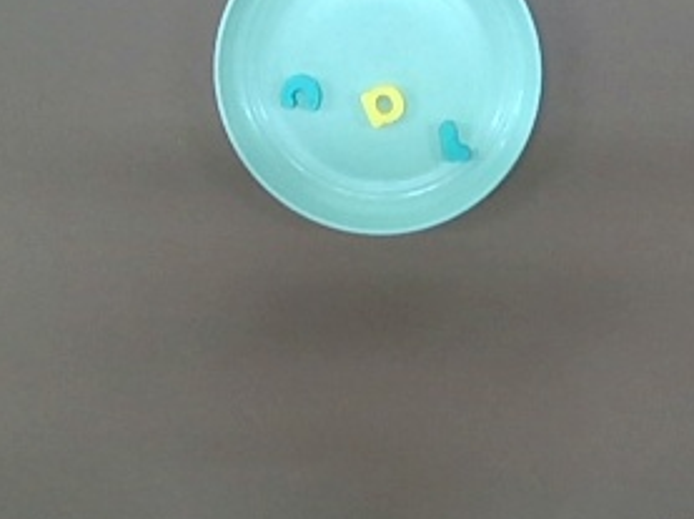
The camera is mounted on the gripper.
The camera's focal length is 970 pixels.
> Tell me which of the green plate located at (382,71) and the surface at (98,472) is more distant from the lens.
surface at (98,472)
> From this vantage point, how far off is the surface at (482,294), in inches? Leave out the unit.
25.3
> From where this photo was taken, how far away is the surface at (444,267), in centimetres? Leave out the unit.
64.0
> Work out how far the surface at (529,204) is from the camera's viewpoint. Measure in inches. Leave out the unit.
24.4
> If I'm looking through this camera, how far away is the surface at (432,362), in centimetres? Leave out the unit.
66.2
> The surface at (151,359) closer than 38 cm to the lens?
No
